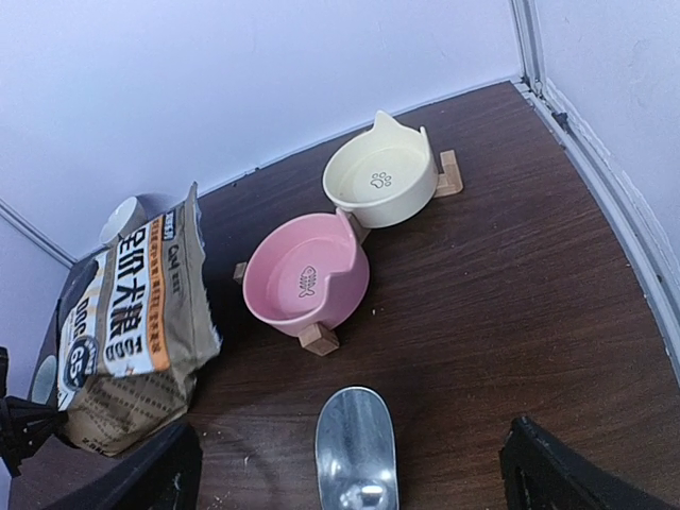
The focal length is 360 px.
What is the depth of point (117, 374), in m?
0.295
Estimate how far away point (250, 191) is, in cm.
56.9
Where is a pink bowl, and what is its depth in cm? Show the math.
Pixel: (305, 278)
Opposite edges: (248, 306), (362, 249)
Apparent size = sqrt((362 - 248)^2 + (306 - 249)^2) = 127 px
Real size: about 12.6 cm
Distance = focal length * real size / apparent size = 360 * 12.6 / 127 = 35.7 cm
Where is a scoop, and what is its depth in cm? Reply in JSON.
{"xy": [355, 435], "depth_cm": 22.7}
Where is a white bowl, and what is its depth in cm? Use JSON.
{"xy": [380, 177], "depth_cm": 41.1}
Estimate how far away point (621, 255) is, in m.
0.262
